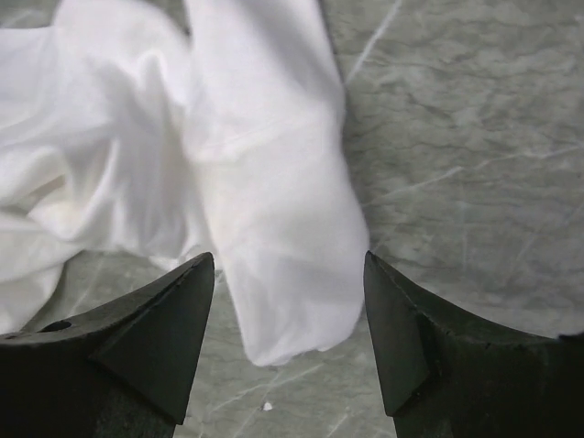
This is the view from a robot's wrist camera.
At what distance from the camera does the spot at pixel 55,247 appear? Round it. 27 cm.
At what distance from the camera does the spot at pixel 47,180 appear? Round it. 17 cm.
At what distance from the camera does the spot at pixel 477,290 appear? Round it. 21 cm.
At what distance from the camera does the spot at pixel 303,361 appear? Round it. 25 cm.
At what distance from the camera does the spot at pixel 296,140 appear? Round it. 17 cm.
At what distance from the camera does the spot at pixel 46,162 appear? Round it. 16 cm.
